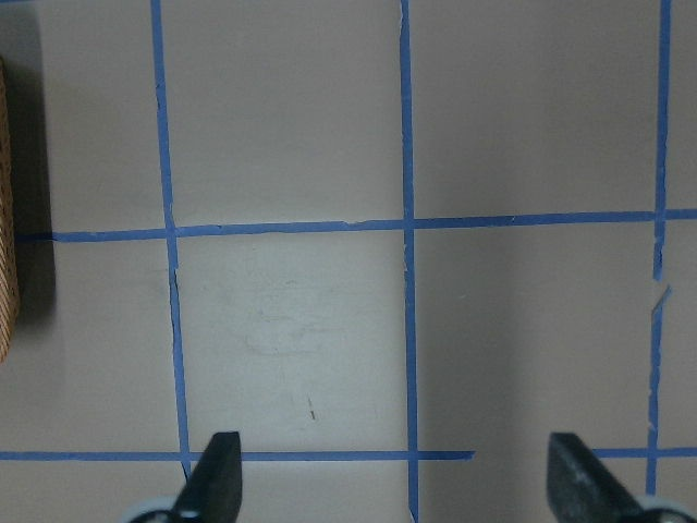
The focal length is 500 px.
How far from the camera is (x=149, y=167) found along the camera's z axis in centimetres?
50.2

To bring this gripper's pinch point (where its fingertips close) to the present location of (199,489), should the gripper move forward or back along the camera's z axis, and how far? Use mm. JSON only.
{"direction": "back", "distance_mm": 46}

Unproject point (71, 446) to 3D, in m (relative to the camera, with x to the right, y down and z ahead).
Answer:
(-0.302, 0.199, 0.538)

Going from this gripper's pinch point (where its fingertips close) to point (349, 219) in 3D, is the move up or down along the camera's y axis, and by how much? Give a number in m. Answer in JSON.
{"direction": "up", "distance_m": 0.099}

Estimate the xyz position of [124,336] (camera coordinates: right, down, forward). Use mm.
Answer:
(-237, 78, 522)

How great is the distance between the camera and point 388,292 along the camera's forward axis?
50.3 cm

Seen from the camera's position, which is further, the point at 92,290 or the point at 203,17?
the point at 92,290

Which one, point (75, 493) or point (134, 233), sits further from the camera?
point (75, 493)

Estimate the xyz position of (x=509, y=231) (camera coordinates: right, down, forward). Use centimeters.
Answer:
(15.2, -2.8, 49.0)

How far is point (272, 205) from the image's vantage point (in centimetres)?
50.0

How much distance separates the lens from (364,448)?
52.1 centimetres

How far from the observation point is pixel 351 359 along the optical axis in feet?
1.680

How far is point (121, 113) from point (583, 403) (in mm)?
543

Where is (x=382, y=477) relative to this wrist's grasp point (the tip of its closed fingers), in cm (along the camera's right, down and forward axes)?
(1.9, 16.7, 36.3)

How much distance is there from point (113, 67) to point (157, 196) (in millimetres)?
132

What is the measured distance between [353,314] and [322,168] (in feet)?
0.486

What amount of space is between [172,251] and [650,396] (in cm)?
50.0

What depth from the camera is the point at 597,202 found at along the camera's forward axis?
483mm

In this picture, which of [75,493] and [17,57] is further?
[75,493]

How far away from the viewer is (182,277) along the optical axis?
512 mm

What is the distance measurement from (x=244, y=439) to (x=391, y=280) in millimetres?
227

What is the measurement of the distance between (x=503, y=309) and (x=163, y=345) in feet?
1.140

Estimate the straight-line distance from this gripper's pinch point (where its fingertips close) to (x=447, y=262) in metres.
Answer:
0.351

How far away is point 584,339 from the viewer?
1.633ft

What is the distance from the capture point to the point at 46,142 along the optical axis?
1.656 ft
